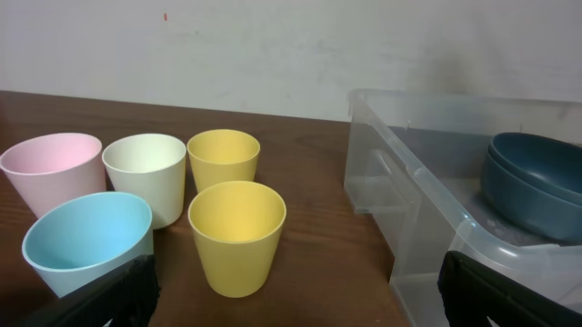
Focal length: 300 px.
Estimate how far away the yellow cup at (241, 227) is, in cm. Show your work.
True span ≈ 9.9 cm
Endpoints: (228, 182), (259, 288)
Span in pixels = √((259 − 228)² + (288 − 182)²) = 110 px
Depth = focal length × true span / span in pixels = 300 × 9.9 / 110 = 27.0 cm
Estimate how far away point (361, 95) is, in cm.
36.0
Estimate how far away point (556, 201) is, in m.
0.322
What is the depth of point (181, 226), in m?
0.325
